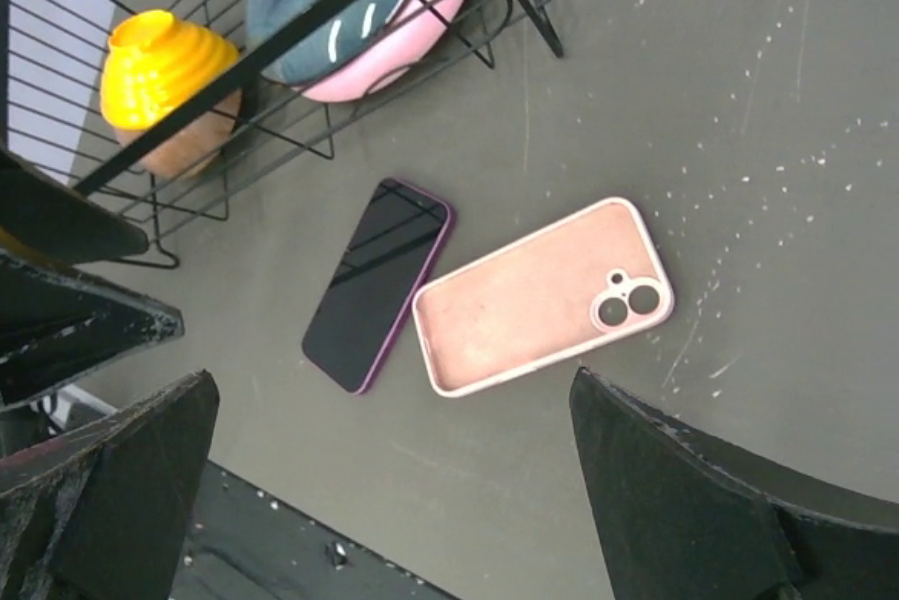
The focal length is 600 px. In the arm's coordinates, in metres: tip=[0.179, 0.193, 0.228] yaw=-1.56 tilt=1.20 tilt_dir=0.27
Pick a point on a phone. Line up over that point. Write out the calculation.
Phone: at (402, 229)
Where the gripper would land: (619, 423)
Gap right in the picture ≈ -0.135 m
Gap up in the picture ≈ 0.135 m
Picture right, in the arm's axes = (cos(yaw), sin(yaw)) = (cos(-1.56), sin(-1.56)) = (0.011, -1.000)
Picture up, in the arm's axes = (-sin(yaw), cos(yaw)) = (1.000, 0.011)
Move = gap right × picture right + gap up × picture up = -0.135 × (0.011, -1.000) + 0.135 × (1.000, 0.011) = (0.134, 0.136) m
New position = tip + move = (0.179, 0.193) + (0.134, 0.136) = (0.313, 0.329) m
Distance to move = √(0.134² + 0.136²) = 0.191 m
Lined up already (within 0.02 m)? 0.191 ≥ 0.02, so no
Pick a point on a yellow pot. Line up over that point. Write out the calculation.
Yellow pot: at (164, 59)
Where the gripper would land: (619, 423)
Gap right in the picture ≈ -0.297 m
Gap up in the picture ≈ 0.282 m
Picture right, in the arm's axes = (cos(yaw), sin(yaw)) = (cos(-1.56), sin(-1.56)) = (0.011, -1.000)
Picture up, in the arm's axes = (-sin(yaw), cos(yaw)) = (1.000, 0.011)
Move = gap right × picture right + gap up × picture up = -0.297 × (0.011, -1.000) + 0.282 × (1.000, 0.011) = (0.279, 0.300) m
New position = tip + move = (0.179, 0.193) + (0.279, 0.300) = (0.458, 0.493) m
Distance to move = √(0.279² + 0.300²) = 0.410 m
Lined up already (within 0.02 m)? 0.410 ≥ 0.02, so no
